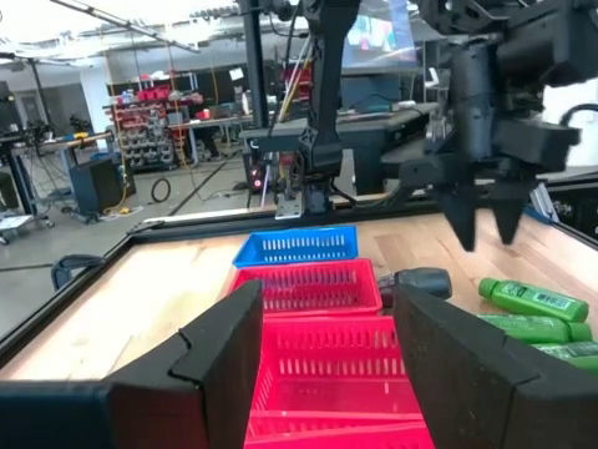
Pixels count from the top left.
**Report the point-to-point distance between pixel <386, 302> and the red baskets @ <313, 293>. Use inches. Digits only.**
3.6

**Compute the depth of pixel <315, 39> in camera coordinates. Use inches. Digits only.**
23.3

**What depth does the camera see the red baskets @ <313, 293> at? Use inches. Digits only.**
20.2

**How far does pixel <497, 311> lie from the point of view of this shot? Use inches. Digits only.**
19.1

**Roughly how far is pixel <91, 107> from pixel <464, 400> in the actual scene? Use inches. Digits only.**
197.2

